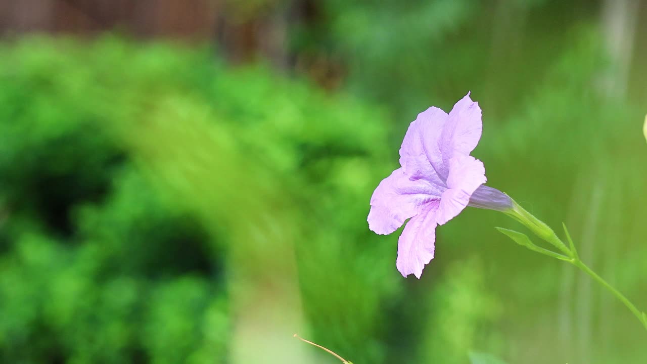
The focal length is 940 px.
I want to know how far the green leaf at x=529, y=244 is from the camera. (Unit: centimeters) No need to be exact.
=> 24 centimetres
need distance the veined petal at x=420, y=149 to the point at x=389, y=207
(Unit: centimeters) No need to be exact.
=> 2 centimetres
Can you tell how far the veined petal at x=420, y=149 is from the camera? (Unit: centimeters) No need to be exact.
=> 24 centimetres
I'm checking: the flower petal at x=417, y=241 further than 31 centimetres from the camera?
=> No
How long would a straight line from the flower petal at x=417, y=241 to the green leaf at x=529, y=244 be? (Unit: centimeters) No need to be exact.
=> 4 centimetres
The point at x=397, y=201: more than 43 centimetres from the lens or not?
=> No
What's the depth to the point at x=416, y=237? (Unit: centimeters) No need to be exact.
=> 22 centimetres
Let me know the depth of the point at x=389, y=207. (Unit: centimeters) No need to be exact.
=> 23 centimetres
